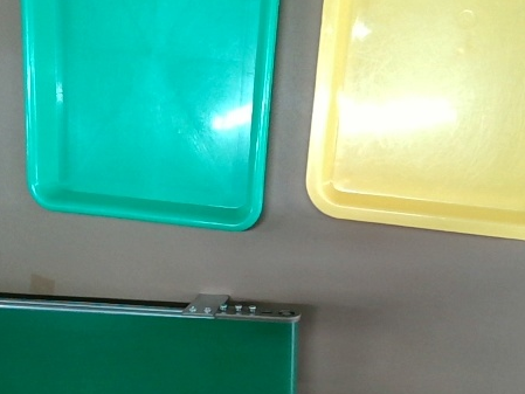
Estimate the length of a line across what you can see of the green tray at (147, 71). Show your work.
True span ≈ 25.0 cm
Opposite edges: (27, 104), (269, 104)
Span in pixels = 269 − 27 = 242 px
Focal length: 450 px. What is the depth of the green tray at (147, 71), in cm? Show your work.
Depth = focal length × true span ÷ span in pixels = 450 × 25.0 ÷ 242 = 46.5 cm
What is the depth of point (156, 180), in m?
0.48
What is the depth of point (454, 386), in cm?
50.2
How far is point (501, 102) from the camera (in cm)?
43.3
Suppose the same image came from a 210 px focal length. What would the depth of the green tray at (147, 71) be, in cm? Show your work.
Depth = focal length × true span ÷ span in pixels = 210 × 25.0 ÷ 242 = 21.7 cm
